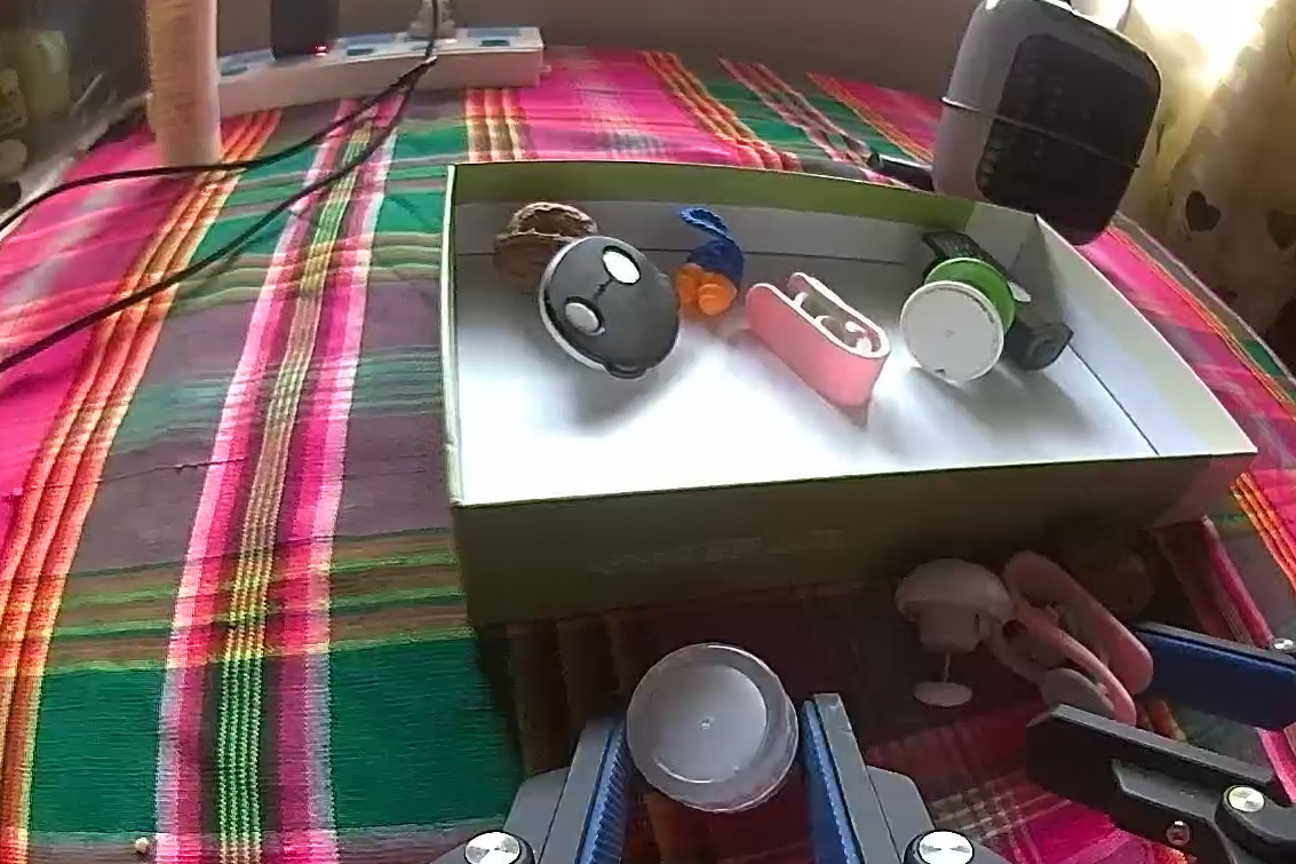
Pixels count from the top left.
What's the depth to the frosted round cap @ (710,721), in cm? Round it. Answer in JSON.
Answer: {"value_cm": 11}
What's the grasp width for the frosted round cap @ (710,721), in cm? Round it. Answer in JSON.
Answer: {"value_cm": 3}
Length of the straight line joining the frosted round cap @ (710,721) and the box @ (736,443), in cm? Round it. Answer in JSON.
Answer: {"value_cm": 9}
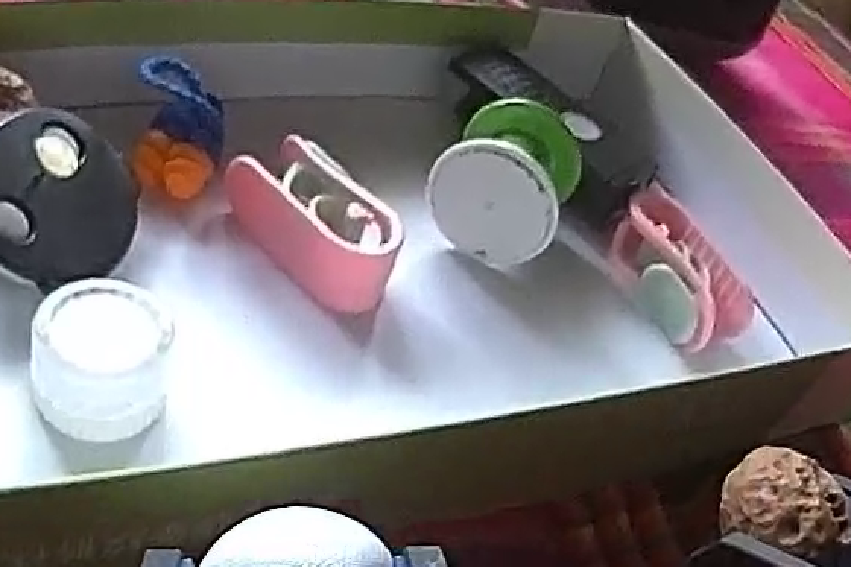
What's the depth to the pink clip @ (310,221), in cm? Round it. Answer in JSON.
Answer: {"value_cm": 21}
What's the grasp width for the pink clip @ (310,221), in cm? Round it. Answer in JSON.
Answer: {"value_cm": 3}
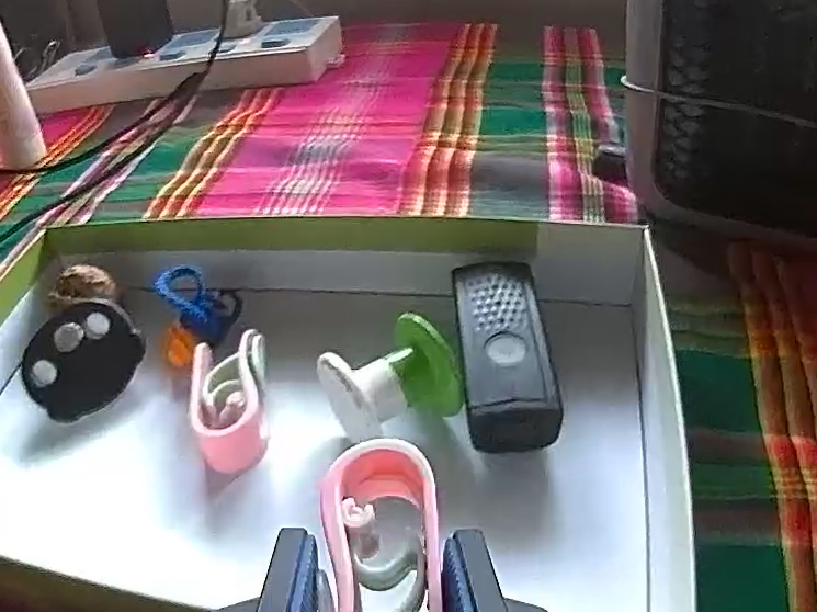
What's the depth to the black remote @ (508,380), in cm? Round it. Answer in JSON.
Answer: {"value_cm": 19}
